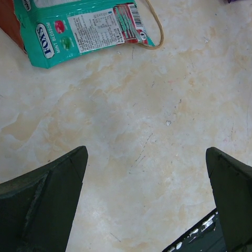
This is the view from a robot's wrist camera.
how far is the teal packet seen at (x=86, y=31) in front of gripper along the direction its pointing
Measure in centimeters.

Approx. 17.2 cm

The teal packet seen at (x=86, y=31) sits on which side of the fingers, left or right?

Left

